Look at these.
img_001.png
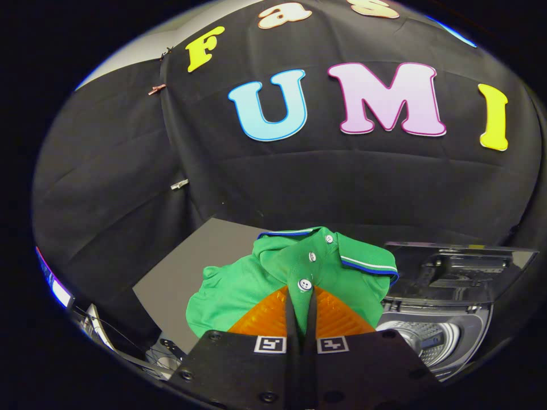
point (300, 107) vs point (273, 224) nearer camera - Point (300, 107).
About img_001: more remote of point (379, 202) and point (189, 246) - Point (379, 202).
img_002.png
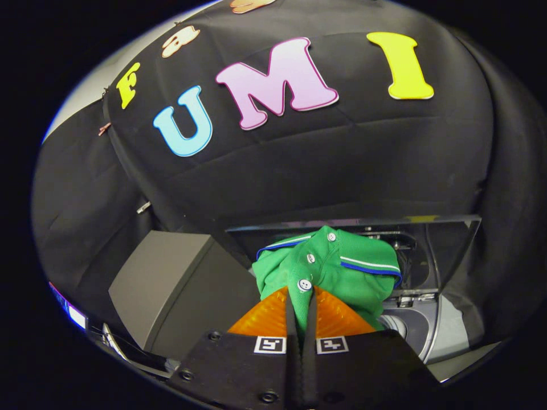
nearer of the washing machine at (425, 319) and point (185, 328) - The washing machine at (425, 319).
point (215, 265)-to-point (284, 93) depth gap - 0.185 meters.
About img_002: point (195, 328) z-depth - 0.254 meters.
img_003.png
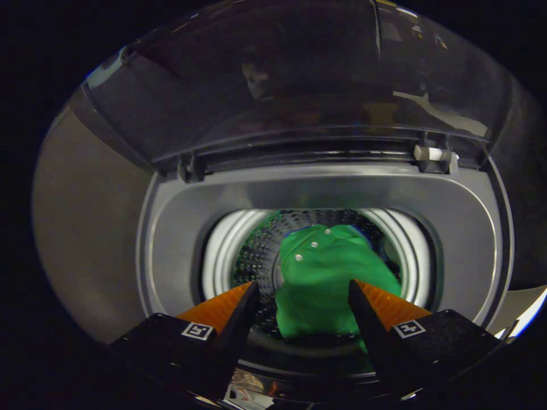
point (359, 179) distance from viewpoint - 0.109 meters.
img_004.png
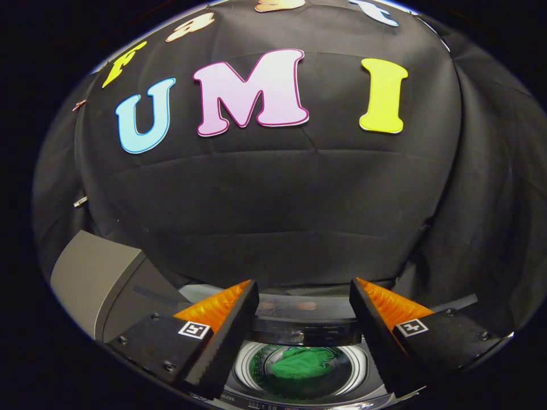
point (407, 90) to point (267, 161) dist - 0.511 meters.
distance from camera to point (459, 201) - 0.427 meters.
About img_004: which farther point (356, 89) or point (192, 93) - Point (192, 93).
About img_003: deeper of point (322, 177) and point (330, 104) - Point (322, 177).
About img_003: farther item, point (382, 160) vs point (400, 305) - Point (382, 160).
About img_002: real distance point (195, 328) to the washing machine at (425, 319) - 0.417 meters.
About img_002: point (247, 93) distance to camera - 0.561 meters.
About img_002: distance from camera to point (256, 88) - 0.536 meters.
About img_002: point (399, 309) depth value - 0.217 meters.
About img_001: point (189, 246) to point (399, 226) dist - 0.818 meters.
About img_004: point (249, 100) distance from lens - 0.462 meters.
